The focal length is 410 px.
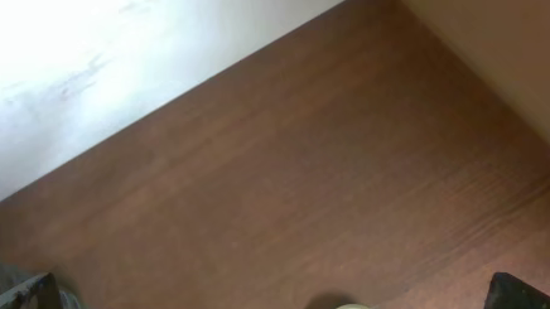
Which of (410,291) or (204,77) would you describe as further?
(204,77)

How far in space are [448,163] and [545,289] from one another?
17.8 cm

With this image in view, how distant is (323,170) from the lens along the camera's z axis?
22.26 inches

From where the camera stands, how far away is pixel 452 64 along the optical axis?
59.4 centimetres

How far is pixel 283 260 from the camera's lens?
1.728ft

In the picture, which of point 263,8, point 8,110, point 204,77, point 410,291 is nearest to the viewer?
point 410,291

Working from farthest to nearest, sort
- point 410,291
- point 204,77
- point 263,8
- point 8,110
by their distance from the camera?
1. point 204,77
2. point 263,8
3. point 8,110
4. point 410,291

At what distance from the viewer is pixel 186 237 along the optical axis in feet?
1.841

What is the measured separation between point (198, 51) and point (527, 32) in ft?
1.402

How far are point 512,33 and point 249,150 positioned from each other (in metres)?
0.371

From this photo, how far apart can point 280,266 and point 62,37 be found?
1.259ft

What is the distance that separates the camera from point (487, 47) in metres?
0.534

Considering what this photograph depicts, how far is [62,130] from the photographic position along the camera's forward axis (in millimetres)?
594

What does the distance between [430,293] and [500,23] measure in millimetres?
338

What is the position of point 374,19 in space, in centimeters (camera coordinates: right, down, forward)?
(16.0, -21.7, 65.2)

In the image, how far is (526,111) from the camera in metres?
0.532

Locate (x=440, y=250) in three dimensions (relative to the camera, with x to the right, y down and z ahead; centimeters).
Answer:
(20.2, 11.6, 49.8)

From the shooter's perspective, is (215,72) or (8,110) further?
(215,72)

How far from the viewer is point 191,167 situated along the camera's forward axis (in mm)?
603

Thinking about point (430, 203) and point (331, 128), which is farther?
point (331, 128)

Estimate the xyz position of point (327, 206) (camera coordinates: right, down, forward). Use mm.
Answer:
(70, 68, 545)

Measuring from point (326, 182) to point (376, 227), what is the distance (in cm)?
8.9

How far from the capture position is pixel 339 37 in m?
0.650
